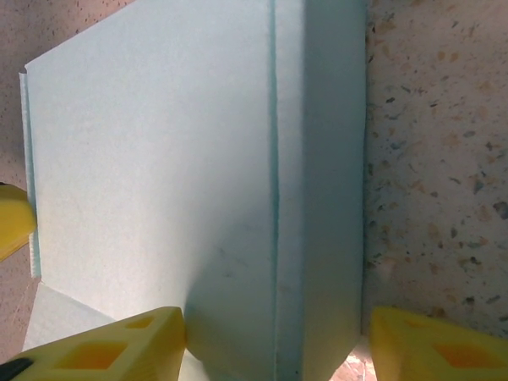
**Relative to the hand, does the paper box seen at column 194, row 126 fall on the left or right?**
The paper box? left.

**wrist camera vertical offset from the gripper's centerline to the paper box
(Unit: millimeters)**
50 millimetres up in the tool frame.

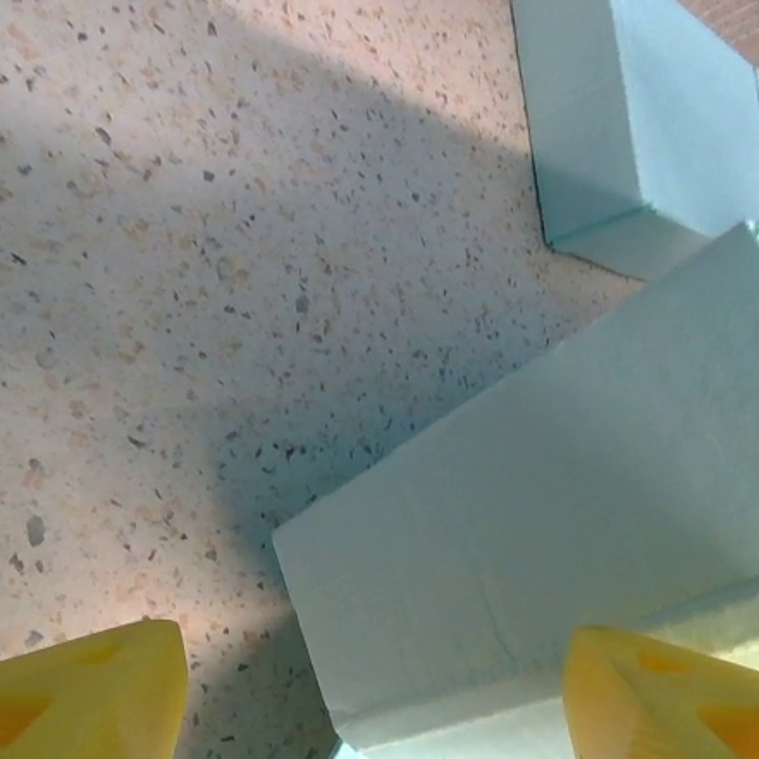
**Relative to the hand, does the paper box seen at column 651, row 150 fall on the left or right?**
The paper box seen at column 651, row 150? right.

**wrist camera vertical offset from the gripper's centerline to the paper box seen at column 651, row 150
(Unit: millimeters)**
48 millimetres up in the tool frame.

